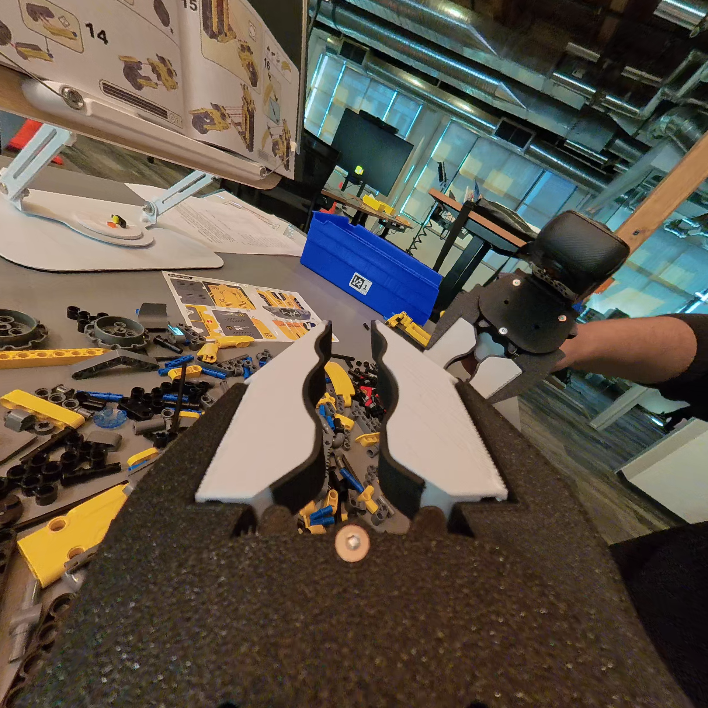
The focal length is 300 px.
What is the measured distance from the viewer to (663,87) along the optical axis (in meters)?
2.744

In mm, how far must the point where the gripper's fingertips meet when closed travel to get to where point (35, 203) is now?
396

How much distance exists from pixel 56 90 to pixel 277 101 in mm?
244

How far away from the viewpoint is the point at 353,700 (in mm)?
37

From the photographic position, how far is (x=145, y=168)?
9.418 feet

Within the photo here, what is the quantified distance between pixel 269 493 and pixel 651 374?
435 mm

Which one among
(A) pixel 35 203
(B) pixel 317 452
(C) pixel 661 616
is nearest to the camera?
(B) pixel 317 452

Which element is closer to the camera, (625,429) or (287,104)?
(287,104)

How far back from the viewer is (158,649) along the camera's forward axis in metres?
0.041

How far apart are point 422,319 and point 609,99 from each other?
15.004ft

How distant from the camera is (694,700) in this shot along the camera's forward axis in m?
0.183

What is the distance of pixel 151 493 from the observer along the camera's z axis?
0.208ft

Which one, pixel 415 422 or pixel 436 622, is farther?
pixel 415 422

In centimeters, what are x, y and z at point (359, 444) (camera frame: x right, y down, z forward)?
(0.5, 8.4, 27.8)

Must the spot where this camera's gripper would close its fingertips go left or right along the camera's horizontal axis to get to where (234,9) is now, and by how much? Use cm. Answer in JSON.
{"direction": "left", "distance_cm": 11.0}

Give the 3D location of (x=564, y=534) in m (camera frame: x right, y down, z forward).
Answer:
(0.041, 0.035, 0.057)

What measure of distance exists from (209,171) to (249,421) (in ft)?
1.124

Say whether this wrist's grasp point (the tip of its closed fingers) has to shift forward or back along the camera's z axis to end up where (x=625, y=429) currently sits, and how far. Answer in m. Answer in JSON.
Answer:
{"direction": "forward", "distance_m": 3.735}

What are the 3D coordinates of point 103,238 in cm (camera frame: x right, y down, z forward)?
(-27.2, -12.5, 32.2)

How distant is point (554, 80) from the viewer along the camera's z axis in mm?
3373

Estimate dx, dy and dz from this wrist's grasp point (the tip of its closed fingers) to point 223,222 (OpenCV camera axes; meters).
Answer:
(-0.250, -0.237, 0.416)

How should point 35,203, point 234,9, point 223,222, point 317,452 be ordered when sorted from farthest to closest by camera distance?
point 223,222
point 35,203
point 234,9
point 317,452

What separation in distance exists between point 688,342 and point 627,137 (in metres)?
5.447

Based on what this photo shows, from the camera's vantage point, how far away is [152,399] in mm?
203

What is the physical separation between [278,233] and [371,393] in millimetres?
511

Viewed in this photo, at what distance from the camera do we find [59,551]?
12.6cm
